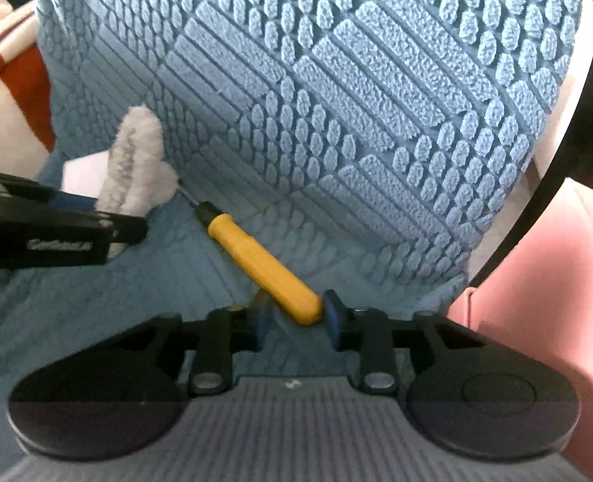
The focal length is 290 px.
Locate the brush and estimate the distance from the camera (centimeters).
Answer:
[138, 167], 15.7 centimeters

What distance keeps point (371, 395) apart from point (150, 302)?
0.460ft

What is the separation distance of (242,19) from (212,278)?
0.145 metres

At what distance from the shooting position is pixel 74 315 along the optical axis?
13.9 centimetres

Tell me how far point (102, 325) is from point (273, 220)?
12.7 cm

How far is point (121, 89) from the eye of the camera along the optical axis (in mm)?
160

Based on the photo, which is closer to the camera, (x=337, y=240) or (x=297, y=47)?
(x=297, y=47)

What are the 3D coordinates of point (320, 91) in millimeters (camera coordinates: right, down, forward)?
(12, -75, 131)

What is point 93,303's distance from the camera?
0.479ft

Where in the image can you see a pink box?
(546,266)

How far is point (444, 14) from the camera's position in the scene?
0.082 metres

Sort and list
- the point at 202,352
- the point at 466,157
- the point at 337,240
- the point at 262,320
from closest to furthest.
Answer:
the point at 202,352 < the point at 262,320 < the point at 466,157 < the point at 337,240

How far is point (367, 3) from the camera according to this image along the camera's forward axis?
92 millimetres

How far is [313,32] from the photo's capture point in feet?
0.365

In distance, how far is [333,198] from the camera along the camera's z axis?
0.555ft

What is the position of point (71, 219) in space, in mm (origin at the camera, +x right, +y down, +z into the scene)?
(-103, -9, 102)

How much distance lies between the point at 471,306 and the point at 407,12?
0.160 meters

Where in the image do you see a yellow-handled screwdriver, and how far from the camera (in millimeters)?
(264, 268), 148 millimeters

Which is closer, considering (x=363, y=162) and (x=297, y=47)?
(x=297, y=47)

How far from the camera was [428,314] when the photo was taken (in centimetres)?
8.9
